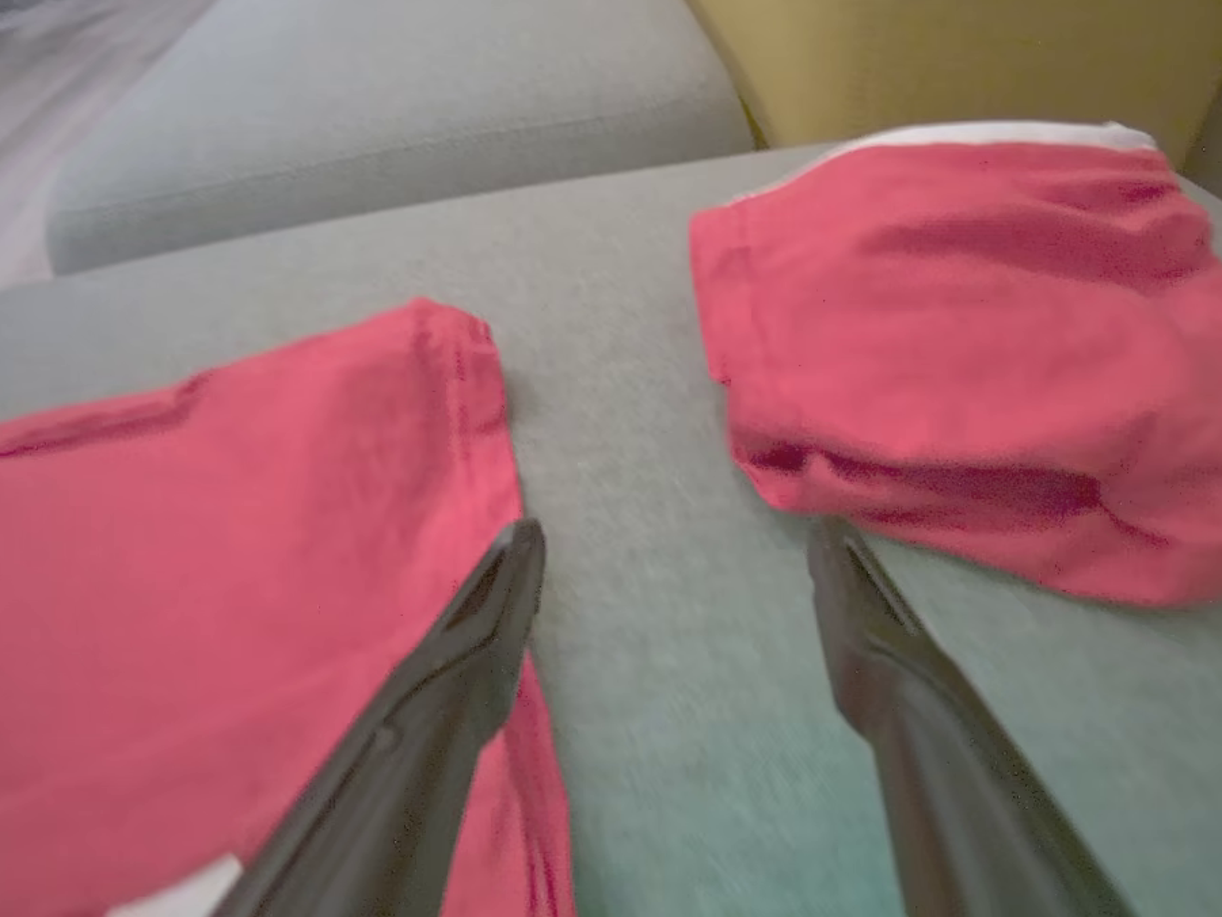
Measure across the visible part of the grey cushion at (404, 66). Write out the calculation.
True size ~ 49.2 cm
Edge pixels: (104, 120), (690, 15)
Apparent size = sqrt((690 - 104)**2 + (120 - 15)**2) = 595 px
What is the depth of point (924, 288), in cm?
18.0
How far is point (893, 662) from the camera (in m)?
0.08
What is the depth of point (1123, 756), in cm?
13.8
